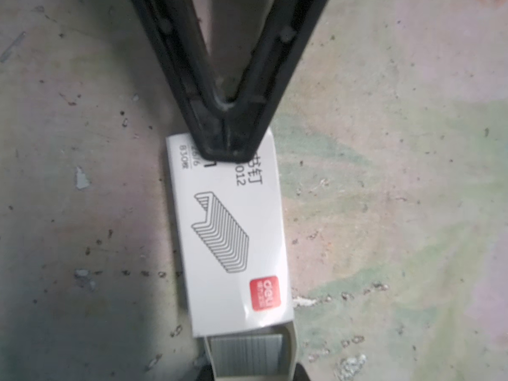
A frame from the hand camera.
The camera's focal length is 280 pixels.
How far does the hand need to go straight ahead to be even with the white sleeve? The gripper's remaining advance to be level with the white sleeve is 9 millimeters.
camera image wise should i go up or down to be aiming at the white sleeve To point right at the white sleeve, the image-frame shift for the gripper is up.
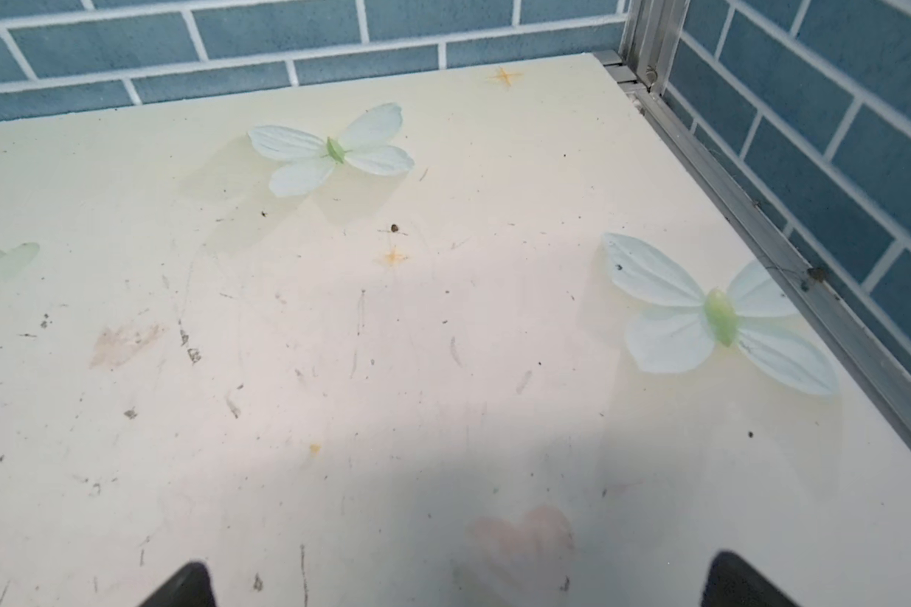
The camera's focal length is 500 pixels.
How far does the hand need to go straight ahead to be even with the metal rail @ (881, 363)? The gripper's remaining advance to be level with the metal rail @ (881, 363) is 132 millimeters.
